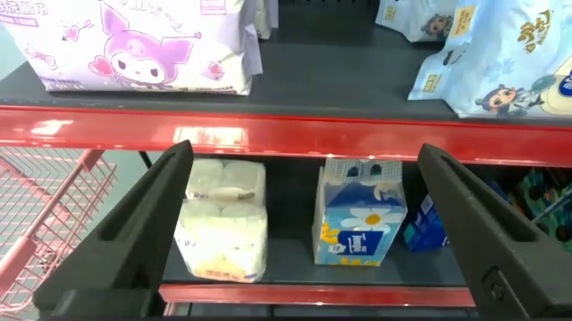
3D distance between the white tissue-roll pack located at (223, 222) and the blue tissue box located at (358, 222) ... 0.235 meters
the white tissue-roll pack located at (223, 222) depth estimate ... 0.513 meters
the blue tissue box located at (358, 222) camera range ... 0.508 meters
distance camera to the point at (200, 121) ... 0.290 meters
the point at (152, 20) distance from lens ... 0.236 meters
